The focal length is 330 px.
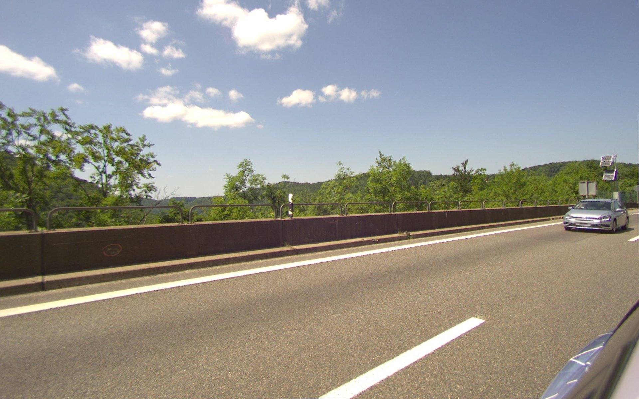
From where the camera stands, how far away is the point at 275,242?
8713mm

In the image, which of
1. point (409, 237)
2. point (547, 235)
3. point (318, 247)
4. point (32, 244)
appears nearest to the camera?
point (32, 244)

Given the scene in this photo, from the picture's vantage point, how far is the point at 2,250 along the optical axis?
5.33 meters

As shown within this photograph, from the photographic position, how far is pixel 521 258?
7929 millimetres

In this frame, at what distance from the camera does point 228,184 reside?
17.0m

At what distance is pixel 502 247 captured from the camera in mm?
9598

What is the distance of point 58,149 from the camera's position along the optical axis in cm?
1242

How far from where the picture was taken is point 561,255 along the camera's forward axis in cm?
842

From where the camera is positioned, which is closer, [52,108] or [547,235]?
[547,235]

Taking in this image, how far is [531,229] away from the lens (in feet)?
48.5

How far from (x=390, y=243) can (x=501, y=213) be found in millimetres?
10758

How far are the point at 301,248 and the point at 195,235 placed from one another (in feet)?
8.50

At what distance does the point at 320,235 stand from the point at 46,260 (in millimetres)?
6291

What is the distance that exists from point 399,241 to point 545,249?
13.3ft

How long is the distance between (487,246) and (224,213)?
35.5ft

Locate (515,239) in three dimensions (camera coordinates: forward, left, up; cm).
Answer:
(1108, -670, -143)

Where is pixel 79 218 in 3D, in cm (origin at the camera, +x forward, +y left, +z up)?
(1427, 1017, -94)

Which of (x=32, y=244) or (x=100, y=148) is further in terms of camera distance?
(x=100, y=148)

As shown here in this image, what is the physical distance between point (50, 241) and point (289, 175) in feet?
48.2

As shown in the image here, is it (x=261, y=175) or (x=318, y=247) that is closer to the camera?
(x=318, y=247)

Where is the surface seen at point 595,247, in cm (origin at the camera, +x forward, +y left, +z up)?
(964, -818, -147)

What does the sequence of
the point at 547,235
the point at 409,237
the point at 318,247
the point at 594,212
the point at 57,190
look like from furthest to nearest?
the point at 57,190, the point at 594,212, the point at 547,235, the point at 409,237, the point at 318,247

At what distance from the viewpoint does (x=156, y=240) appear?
6.84 meters
